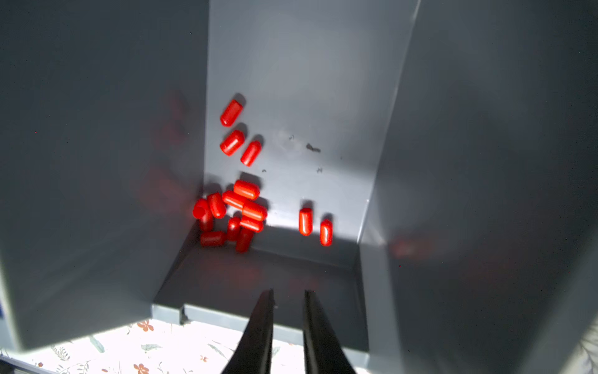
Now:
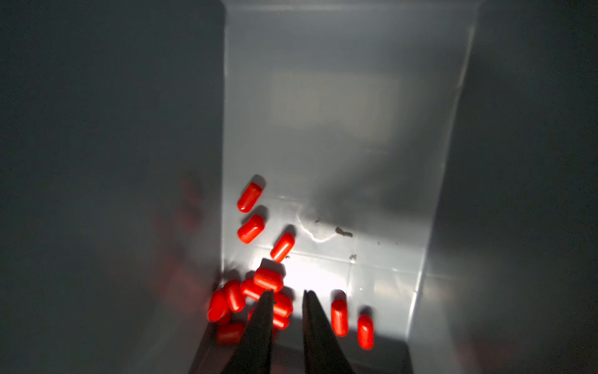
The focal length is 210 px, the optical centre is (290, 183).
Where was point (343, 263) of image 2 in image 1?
[311, 175]
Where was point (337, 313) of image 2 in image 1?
[303, 216]
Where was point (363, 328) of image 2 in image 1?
[324, 230]
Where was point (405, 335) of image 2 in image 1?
[357, 237]
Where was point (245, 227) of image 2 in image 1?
[227, 141]
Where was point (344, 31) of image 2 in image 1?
out of view
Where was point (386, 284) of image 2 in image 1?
[345, 195]
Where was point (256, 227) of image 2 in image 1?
[237, 141]
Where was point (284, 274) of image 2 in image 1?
[261, 186]
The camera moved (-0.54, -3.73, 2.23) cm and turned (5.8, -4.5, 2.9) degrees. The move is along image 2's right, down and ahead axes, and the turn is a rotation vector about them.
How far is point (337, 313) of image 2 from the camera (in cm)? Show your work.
Same point in image 1: (303, 216)
Lens distortion: small, but non-square pixels can throw off triangulation
Depth ≈ 13.2 cm
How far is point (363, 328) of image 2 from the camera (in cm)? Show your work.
Same point in image 1: (324, 230)
Lens distortion: small, but non-square pixels can throw off triangulation
Depth ≈ 13.2 cm
